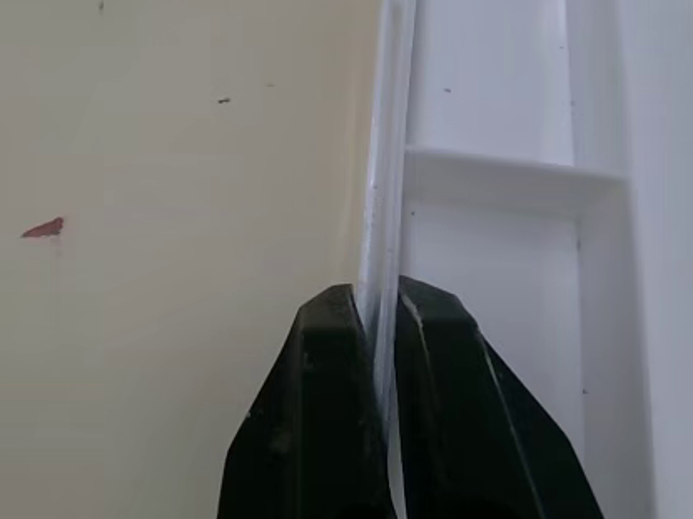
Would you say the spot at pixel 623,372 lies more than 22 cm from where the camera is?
no

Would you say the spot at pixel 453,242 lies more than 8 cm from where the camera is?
yes

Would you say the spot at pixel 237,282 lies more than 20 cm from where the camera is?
no

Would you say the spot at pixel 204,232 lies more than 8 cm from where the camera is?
yes

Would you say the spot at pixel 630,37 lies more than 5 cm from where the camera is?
yes

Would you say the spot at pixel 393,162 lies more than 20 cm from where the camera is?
no

